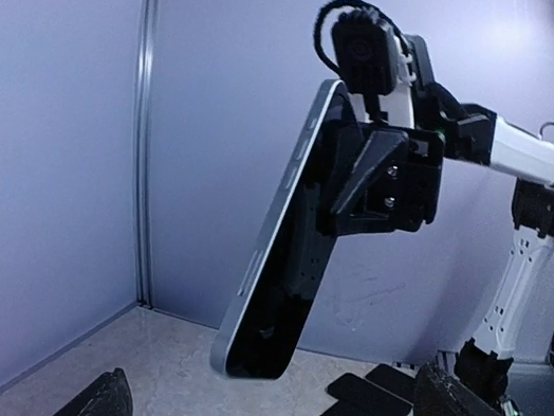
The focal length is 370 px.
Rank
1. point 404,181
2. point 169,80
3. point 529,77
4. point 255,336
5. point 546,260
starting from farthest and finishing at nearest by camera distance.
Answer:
point 169,80 → point 529,77 → point 546,260 → point 404,181 → point 255,336

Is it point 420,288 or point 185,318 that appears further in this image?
point 185,318

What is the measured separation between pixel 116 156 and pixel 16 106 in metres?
0.297

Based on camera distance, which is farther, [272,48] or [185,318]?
[185,318]

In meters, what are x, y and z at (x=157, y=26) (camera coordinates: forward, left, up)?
(0.791, 0.284, 0.433)

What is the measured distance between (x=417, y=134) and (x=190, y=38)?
694mm

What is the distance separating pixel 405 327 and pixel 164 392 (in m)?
0.508

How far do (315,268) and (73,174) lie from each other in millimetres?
637

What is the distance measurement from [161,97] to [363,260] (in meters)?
0.582

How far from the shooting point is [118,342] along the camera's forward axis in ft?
2.264

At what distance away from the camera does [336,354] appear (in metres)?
0.809

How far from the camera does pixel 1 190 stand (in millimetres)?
495

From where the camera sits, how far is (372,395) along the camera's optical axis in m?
0.586

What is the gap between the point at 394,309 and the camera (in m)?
0.751

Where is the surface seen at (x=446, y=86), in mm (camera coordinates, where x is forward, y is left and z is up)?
(629, -320, 228)

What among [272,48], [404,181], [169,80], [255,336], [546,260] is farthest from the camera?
[169,80]

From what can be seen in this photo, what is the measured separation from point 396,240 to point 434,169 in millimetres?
524

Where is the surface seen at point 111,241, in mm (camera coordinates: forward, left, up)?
(797, 378, -78)

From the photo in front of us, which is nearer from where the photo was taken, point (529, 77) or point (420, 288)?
point (529, 77)

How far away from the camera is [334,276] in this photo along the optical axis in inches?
30.59

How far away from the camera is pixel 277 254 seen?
0.163 meters

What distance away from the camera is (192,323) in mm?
808

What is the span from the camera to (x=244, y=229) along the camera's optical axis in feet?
2.678
